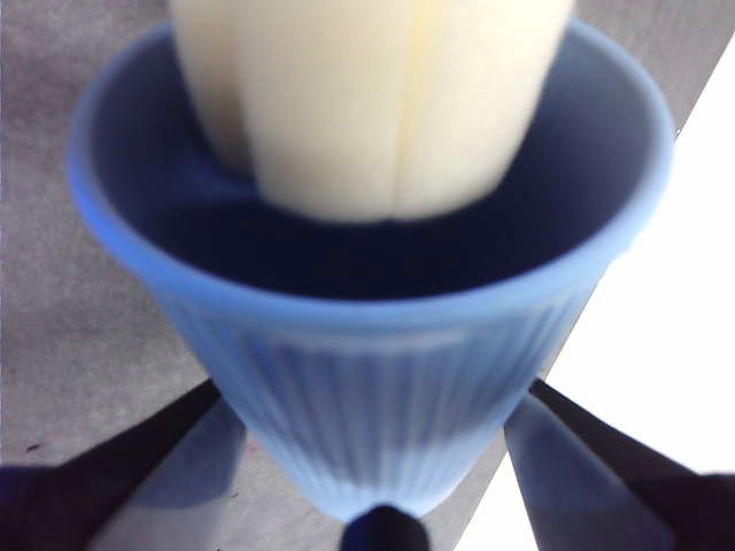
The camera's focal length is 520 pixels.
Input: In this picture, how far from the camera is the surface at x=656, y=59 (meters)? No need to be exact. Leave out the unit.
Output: 0.43
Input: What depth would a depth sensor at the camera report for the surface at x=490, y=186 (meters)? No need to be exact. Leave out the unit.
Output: 0.11
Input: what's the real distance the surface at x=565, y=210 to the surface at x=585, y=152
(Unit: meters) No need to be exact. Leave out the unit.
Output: 0.01
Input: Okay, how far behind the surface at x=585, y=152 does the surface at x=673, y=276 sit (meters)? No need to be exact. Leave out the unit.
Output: 0.53
